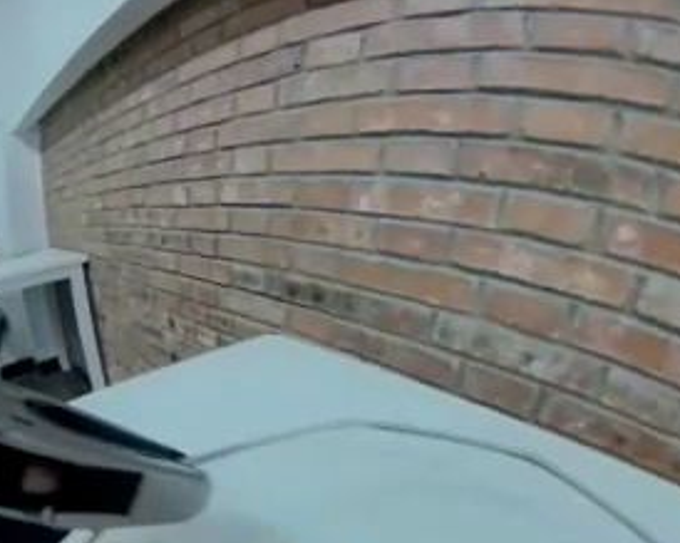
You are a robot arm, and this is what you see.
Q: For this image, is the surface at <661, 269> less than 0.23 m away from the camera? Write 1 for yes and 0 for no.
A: 0
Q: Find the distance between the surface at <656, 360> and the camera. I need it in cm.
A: 36 cm.
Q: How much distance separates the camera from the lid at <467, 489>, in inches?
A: 10 in.
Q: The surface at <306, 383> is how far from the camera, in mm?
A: 429 mm.
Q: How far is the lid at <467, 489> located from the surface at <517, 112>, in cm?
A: 44 cm.
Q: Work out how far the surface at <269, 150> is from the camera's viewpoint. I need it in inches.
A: 29 in.
